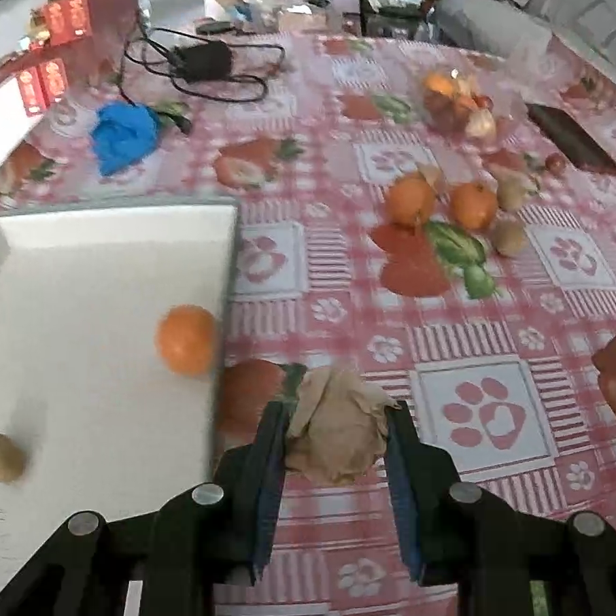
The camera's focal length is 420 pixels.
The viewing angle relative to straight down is 38°.
